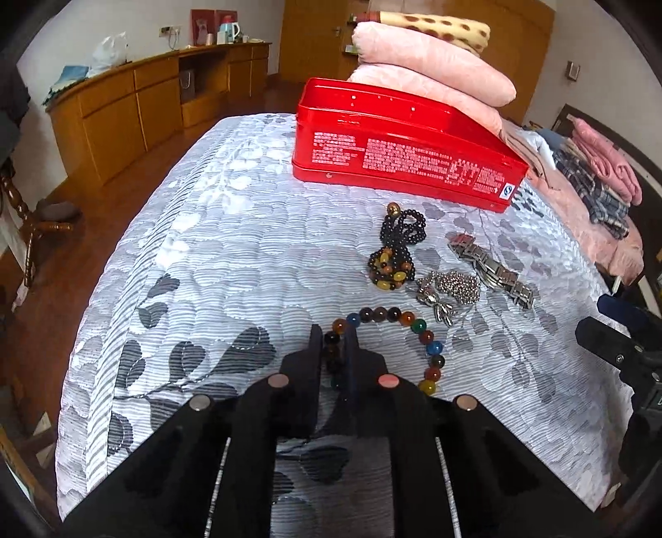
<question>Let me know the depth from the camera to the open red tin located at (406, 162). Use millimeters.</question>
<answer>203 millimeters.</answer>
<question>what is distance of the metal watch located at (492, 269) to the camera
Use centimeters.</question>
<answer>16.8 centimeters.</answer>
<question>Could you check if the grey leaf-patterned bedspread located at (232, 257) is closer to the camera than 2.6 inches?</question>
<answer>No.</answer>
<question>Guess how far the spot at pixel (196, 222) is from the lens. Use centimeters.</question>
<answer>16.9 centimeters.</answer>
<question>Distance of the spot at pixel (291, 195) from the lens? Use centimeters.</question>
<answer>20.3 centimeters.</answer>
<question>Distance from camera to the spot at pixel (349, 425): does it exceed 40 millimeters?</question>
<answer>Yes.</answer>
